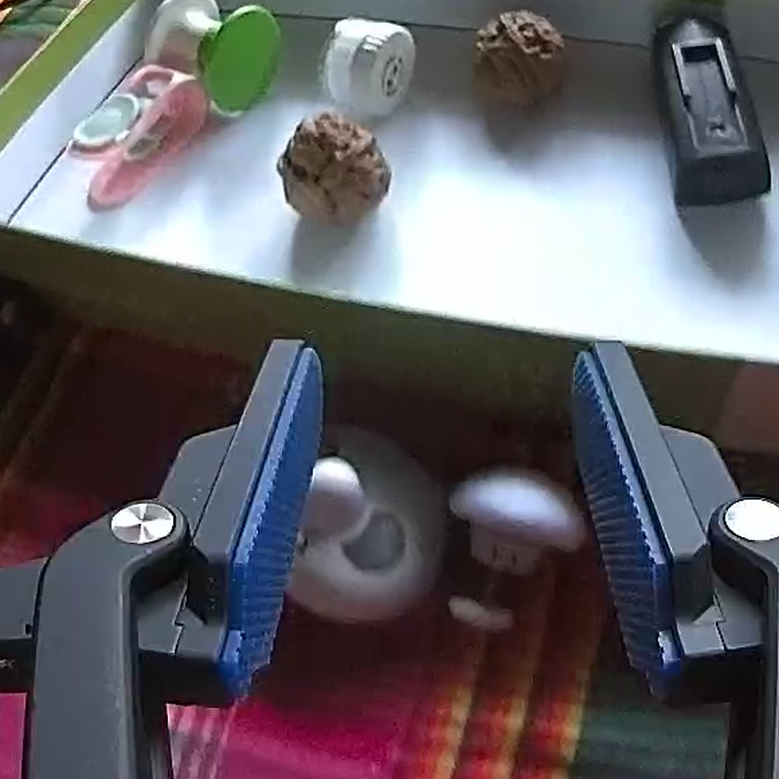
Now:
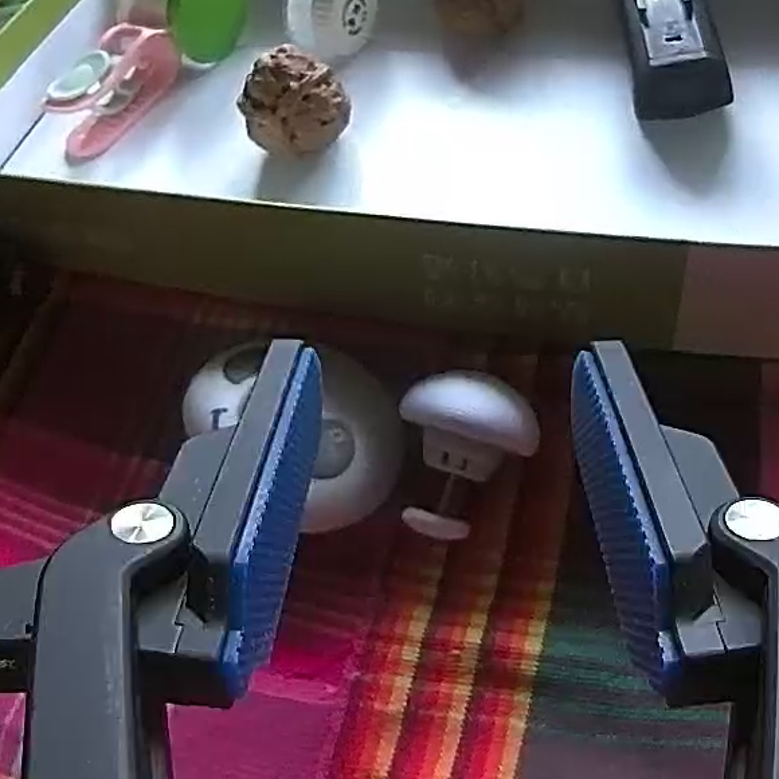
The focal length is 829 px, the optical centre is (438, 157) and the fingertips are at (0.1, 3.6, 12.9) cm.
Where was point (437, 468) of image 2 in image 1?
[485, 563]
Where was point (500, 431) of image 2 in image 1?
[547, 528]
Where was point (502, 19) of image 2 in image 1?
[542, 90]
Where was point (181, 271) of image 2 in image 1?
[212, 338]
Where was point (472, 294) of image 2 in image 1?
[517, 388]
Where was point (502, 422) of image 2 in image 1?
[548, 519]
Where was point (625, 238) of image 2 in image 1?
[671, 346]
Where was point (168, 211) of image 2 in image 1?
[204, 284]
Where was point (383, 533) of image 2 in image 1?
[429, 622]
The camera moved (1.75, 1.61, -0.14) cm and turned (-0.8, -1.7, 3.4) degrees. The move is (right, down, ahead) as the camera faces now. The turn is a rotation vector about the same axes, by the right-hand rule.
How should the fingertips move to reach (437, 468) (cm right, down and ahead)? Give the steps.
Same point in image 1: (485, 563)
Lens distortion: large, but it has little effect on this depth
Without the rotation = (485, 563) rotated by (0.8, 1.7, -3.4) degrees = (533, 546)
Disparity in x = 533 - 437 = 96 px
Pixels from centre = 533 - 438 = 95 px
Depth = (focal length * move right - pixels from centre * move ahead) / disparity = (829 * 1.75 - 95 * (-0.14)) / 96 = (1450.75 - (-13.3)) / 96 = 1464.05 / 96 = 15.3 cm
Right of the camera ≈ 0.0 cm
Down from the camera ≈ 6.0 cm
Offset = (right, down, depth) - fingertips = (0.0, 6.0, 15.3) - (0.1, 3.6, 12.9) = (-0.1, 2.4, 2.4) cm
Would the fingertips close on that exact spot? no
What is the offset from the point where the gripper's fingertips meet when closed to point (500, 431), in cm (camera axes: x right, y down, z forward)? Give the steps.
Same point in image 1: (547, 528)
Lens distortion: too large to triangulate
Estimated depth ≈ 13.6 cm
Right of the camera ≈ 1.1 cm
Down from the camera ≈ 4.7 cm
Offset = (right, down, depth) - fingertips = (1.1, 4.7, 13.6) - (0.1, 3.6, 12.9) = (1.0, 1.1, 0.7) cm
Would the fingertips close on that exact spot? maybe
